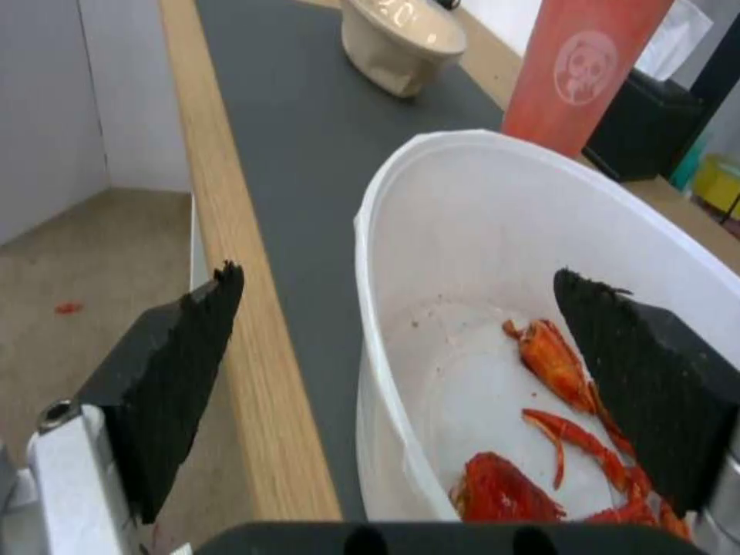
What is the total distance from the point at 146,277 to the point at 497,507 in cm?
122.8

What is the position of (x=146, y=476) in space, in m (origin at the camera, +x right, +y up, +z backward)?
(-0.047, -0.031, -0.077)

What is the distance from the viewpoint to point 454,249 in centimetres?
25.2

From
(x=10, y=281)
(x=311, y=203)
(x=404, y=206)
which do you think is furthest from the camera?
(x=10, y=281)

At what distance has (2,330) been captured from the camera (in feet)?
3.05

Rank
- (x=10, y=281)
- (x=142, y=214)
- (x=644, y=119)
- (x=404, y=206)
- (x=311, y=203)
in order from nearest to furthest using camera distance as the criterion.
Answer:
(x=404, y=206) < (x=311, y=203) < (x=644, y=119) < (x=10, y=281) < (x=142, y=214)

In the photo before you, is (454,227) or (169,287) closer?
(454,227)

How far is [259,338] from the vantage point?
23.3cm

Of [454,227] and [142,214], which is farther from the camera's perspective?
[142,214]

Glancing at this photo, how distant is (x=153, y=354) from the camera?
0.267 feet

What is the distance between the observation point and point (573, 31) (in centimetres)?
24.8

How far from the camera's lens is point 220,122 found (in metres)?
0.36

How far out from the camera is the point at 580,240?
24.3cm

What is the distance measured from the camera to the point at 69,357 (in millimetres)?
933

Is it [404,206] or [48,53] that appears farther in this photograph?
[48,53]

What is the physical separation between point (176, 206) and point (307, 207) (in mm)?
1240

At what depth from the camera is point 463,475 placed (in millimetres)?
191

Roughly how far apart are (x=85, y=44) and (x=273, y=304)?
1.25 meters

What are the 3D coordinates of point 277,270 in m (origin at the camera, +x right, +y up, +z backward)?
(-0.068, 0.003, -0.269)

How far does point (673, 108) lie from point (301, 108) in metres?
0.47

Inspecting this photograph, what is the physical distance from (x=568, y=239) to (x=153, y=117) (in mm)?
1394

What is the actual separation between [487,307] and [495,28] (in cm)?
74.1

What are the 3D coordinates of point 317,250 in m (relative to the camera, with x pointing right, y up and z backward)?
(-0.042, 0.015, -0.291)
